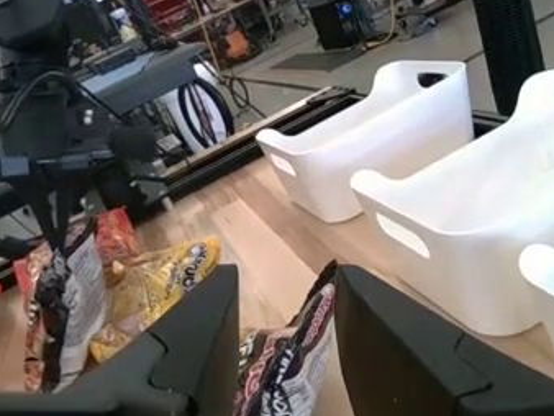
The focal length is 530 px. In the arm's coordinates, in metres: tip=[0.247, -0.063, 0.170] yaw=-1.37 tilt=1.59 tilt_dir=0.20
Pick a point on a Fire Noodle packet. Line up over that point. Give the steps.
Fire Noodle packet: at (282, 352)
Where the gripper would land: below the picture
Offset right in the picture ≈ -0.038 m
Offset up in the picture ≈ 0.150 m
Picture right, in the arm's axes = (cos(yaw), sin(yaw)) = (cos(-1.37), sin(-1.37)) = (0.199, -0.980)
Picture up, in the arm's axes = (-sin(yaw), cos(yaw)) = (0.980, 0.199)
Move = offset right × picture right + offset up × picture up = -0.038 × (0.199, -0.980) + 0.150 × (0.980, 0.199) = (0.139, 0.067) m
Goal = tip + move = (0.247, -0.063) + (0.139, 0.067) = (0.386, 0.004) m
Length of the move = √(0.139² + 0.067²) = 0.154 m
Lined up already (within 0.02 m)? 0.154 ≥ 0.02, so no
